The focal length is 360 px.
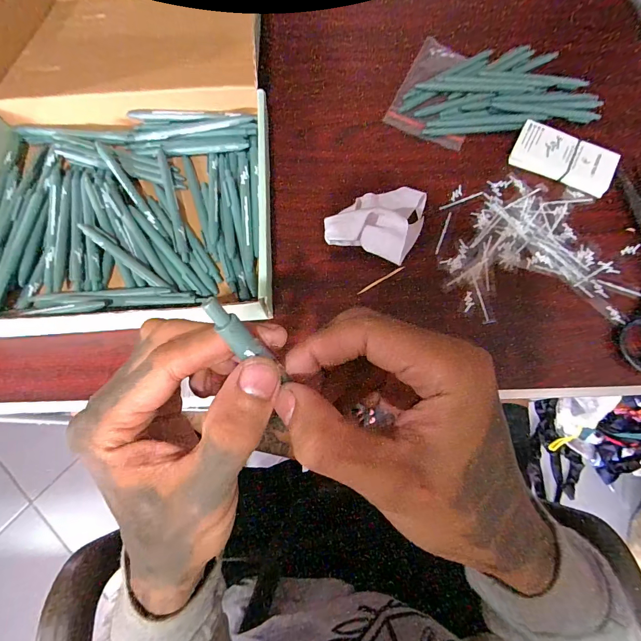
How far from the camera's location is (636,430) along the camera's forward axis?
837mm

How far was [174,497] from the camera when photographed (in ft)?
0.472

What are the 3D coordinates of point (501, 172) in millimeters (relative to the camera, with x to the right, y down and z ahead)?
(213, -174, 428)

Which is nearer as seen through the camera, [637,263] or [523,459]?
[637,263]

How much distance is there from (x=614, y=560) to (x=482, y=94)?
0.531m

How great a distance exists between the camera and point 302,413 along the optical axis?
14.4cm

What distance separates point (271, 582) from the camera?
404 millimetres

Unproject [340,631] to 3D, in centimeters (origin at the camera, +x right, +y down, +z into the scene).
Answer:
(2.0, 31.1, 36.5)

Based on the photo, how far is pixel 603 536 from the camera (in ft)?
1.230

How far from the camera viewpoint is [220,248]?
37.6 cm

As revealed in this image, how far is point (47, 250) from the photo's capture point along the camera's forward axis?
37.1 centimetres

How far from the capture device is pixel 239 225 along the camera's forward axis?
379 millimetres

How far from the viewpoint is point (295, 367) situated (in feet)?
0.531

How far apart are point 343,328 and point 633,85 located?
54.5cm

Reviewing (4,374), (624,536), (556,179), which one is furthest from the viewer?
(624,536)

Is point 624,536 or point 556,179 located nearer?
point 556,179

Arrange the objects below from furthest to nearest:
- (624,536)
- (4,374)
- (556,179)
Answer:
(624,536) → (556,179) → (4,374)

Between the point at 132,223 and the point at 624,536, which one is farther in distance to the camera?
the point at 624,536

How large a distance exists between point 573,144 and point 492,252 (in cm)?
16.0

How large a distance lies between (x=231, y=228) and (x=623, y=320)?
0.408m

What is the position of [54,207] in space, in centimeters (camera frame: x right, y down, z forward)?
(-27.9, -11.9, 38.3)

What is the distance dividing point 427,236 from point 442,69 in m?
0.229

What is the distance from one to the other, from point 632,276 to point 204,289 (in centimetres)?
44.8
